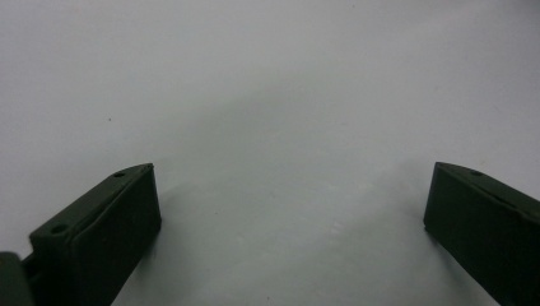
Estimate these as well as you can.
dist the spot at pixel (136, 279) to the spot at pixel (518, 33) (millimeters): 210
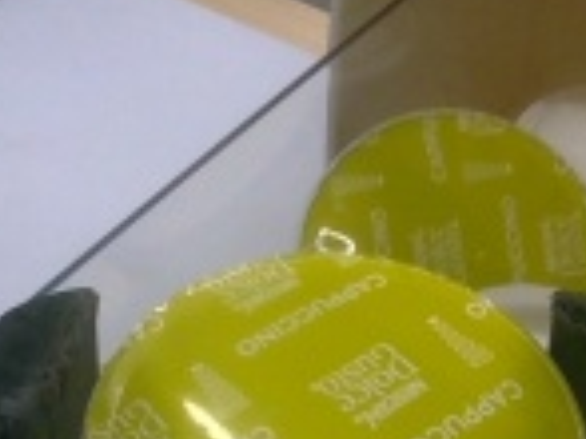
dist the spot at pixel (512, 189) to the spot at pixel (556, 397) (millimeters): 61
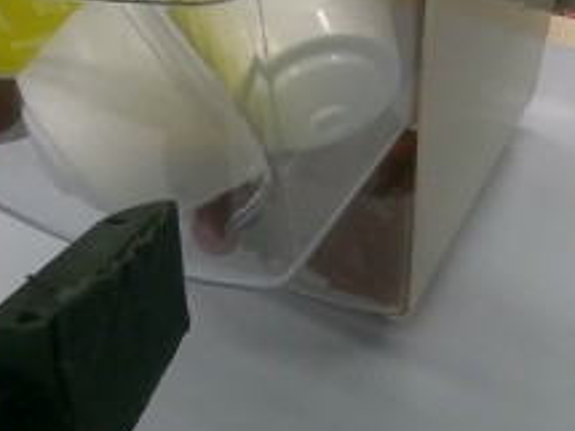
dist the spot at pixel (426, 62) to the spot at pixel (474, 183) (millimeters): 105
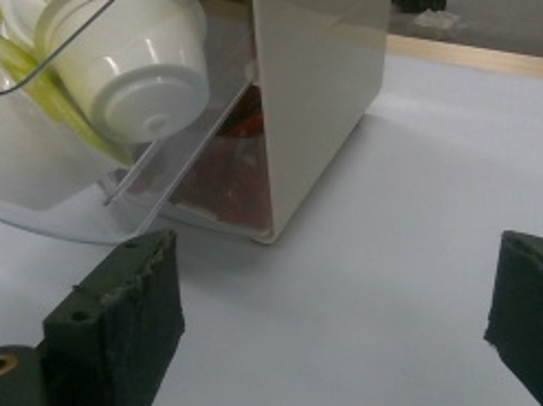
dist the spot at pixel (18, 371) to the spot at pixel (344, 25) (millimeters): 211
